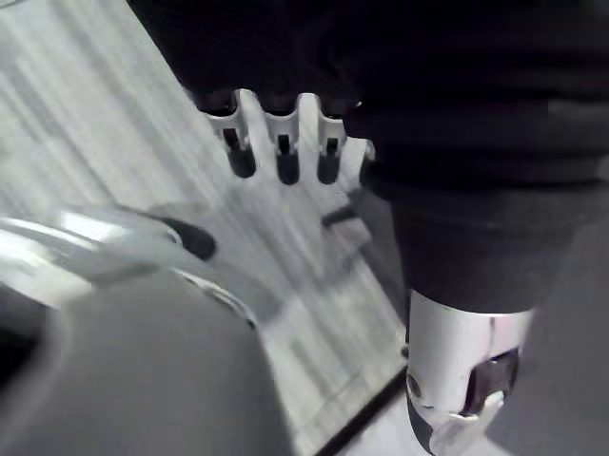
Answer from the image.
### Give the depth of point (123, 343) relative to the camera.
Roughly 12.5 cm from the viewpoint.

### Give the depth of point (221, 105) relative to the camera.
Roughly 12.6 cm from the viewpoint.

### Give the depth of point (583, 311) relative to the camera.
Roughly 23.7 cm from the viewpoint.

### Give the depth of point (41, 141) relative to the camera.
Roughly 49.5 cm from the viewpoint.

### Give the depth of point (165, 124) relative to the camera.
Roughly 56.6 cm from the viewpoint.

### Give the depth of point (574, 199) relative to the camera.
Roughly 5.1 cm from the viewpoint.

